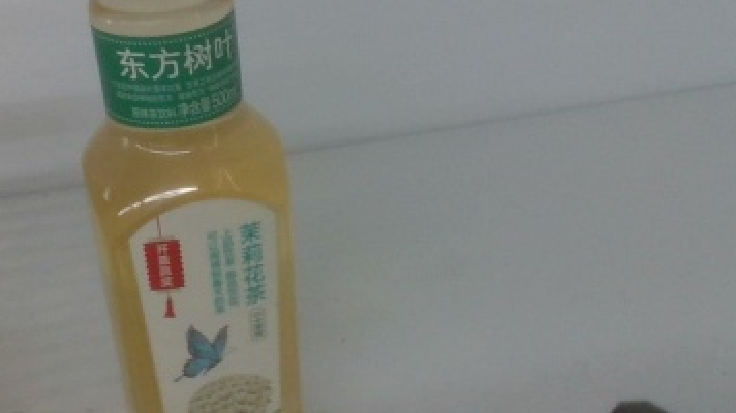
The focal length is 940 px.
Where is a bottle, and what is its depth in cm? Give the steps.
Pixel: (185, 162)
Edges: (91, 209), (286, 173)
Size in pixels = √((286 − 91)² + (209 − 173)²) = 198 px
Real size ≈ 5.8 cm
Depth = focal length × real size ÷ size in pixels = 940 × 5.8 ÷ 198 = 27.5 cm
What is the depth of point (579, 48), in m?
0.560
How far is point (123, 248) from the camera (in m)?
0.272
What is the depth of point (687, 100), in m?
0.579
